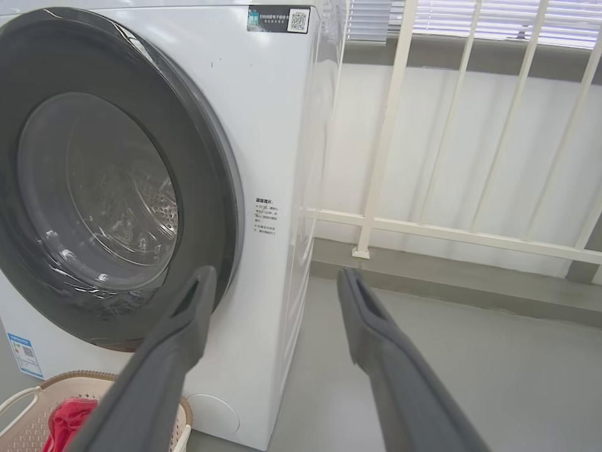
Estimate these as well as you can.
> How far into the scene is the cream railing seen at (493, 232), counting from the camera?
Around 1300 mm
> How far back from the lens is the spot at pixel (8, 166)?
Around 424 mm
> Quick one: the spot at pixel (597, 49) nearer the lens than the spot at pixel (559, 174)?
Yes
> Please report the distance between the lens and the spot at pixel (140, 121).
Around 360 mm
> In terms of distance from the camera, by what margin does the spot at pixel (466, 186) exceed the spot at pixel (283, 343)?
Around 733 mm
> How far away does the spot at pixel (489, 184) sit from the point where this was shot?
Around 1176 mm
> Checking: how far is the cream railing seen at (493, 232) from the spot at pixel (489, 184)?
Around 232 mm
